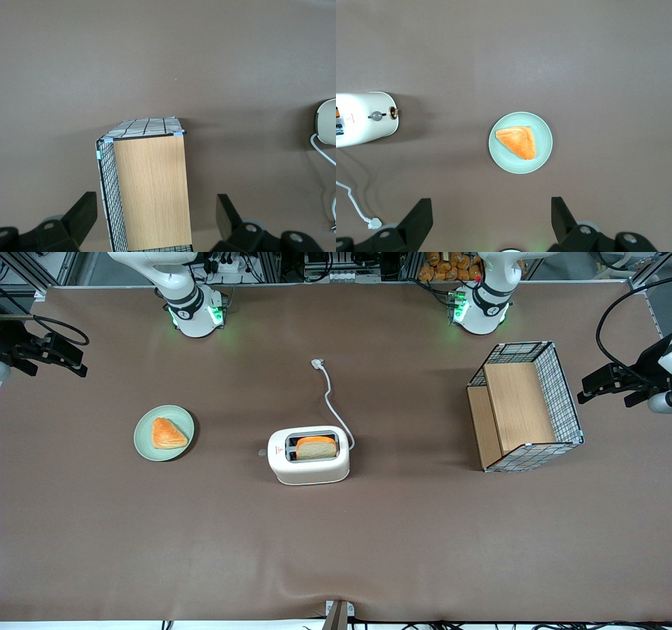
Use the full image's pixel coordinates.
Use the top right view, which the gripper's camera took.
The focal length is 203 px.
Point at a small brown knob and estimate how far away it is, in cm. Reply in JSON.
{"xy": [393, 112], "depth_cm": 59.3}
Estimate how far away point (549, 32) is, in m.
0.606
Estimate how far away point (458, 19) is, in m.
0.594
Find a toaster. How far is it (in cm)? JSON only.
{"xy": [365, 122], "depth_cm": 48.1}
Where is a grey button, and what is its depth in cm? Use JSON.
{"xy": [376, 116], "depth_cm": 49.1}
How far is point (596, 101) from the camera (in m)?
0.641
